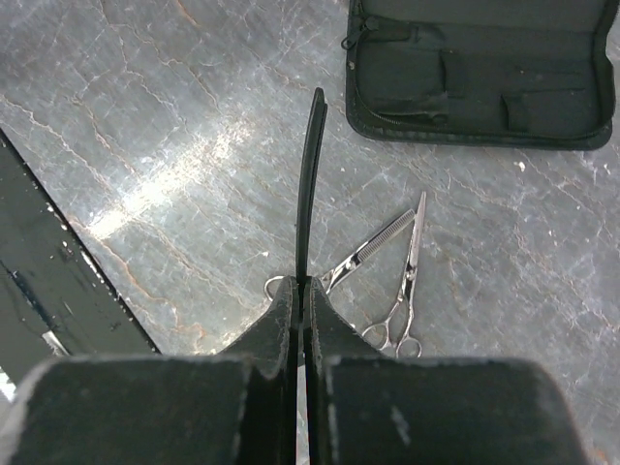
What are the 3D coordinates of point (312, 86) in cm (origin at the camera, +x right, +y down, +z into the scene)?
(0.3, -12.3, 31.7)

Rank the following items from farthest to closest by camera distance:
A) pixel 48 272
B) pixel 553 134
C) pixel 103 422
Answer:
pixel 48 272, pixel 553 134, pixel 103 422

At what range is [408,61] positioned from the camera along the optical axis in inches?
12.07

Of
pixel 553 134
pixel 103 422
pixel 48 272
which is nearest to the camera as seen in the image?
pixel 103 422

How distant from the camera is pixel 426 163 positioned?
0.324m

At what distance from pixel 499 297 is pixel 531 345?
2.11 inches

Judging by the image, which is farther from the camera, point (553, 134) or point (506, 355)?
point (506, 355)

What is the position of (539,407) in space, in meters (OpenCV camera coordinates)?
(0.020, 0.015, 0.032)

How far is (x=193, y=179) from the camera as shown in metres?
0.319

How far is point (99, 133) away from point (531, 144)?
1.147 feet

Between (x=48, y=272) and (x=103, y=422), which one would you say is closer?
(x=103, y=422)

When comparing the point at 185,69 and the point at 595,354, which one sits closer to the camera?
the point at 185,69

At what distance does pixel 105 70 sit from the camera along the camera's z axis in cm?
31.1

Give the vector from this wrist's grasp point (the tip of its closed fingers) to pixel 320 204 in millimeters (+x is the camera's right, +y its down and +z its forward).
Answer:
(12, -45, 174)

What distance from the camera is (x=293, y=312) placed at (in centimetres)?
10.4

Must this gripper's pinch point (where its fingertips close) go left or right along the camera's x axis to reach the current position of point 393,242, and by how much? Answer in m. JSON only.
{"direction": "right", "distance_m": 0.076}

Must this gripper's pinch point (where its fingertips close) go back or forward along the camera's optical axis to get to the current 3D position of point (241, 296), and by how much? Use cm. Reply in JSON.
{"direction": "forward", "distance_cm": 17.8}

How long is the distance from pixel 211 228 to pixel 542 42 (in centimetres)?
31.9

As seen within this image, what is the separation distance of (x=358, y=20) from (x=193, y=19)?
0.136 metres

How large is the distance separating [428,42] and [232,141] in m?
0.182

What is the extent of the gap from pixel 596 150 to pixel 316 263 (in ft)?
0.863

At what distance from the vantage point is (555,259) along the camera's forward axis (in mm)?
332

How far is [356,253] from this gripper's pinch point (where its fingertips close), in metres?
0.182

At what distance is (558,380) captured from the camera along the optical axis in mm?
340

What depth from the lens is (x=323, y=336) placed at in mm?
88

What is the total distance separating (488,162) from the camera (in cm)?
32.5

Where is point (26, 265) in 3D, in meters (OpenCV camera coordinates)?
(-0.239, 0.028, 0.318)
